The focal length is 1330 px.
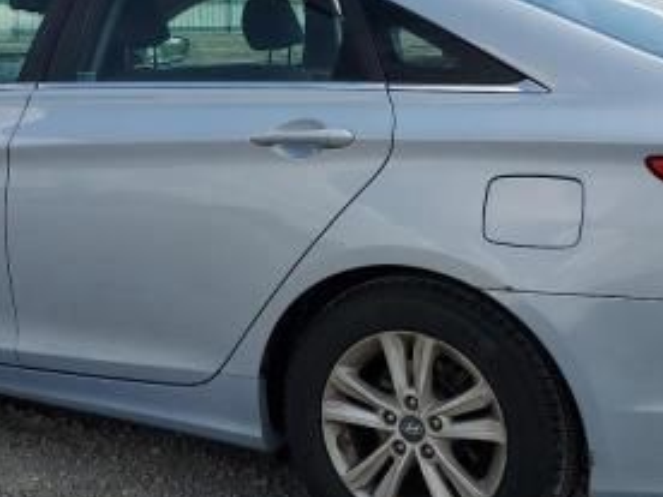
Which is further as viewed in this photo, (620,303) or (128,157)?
(128,157)

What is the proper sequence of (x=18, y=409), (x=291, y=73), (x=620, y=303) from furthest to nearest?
1. (x=18, y=409)
2. (x=291, y=73)
3. (x=620, y=303)

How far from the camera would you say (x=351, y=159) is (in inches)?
126

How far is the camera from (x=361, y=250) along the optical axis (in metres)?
3.16

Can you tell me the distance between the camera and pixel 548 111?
3017mm

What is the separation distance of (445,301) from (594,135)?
1.66 feet

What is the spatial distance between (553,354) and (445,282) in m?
0.30

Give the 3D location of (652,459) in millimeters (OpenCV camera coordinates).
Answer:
(711, 469, 2976)

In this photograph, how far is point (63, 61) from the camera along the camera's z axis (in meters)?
3.78

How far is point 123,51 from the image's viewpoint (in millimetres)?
3726

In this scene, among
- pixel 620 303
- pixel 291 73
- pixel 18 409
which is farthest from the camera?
pixel 18 409

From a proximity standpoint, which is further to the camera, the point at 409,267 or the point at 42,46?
the point at 42,46

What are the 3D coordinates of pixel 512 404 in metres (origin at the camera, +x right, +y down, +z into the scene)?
(0.41, 0.35, 3.03)

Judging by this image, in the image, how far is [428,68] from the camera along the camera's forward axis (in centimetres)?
322

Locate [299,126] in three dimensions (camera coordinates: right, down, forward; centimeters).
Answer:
(-8, -30, 328)

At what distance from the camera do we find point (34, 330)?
379 centimetres

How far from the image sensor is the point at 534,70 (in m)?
3.10

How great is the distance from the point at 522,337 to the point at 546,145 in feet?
1.44

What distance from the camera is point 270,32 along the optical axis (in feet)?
11.4

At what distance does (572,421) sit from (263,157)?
99cm

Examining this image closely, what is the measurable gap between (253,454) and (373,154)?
1324 mm

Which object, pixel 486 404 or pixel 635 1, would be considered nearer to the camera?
pixel 486 404

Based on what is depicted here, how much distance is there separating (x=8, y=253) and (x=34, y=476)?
2.20 feet
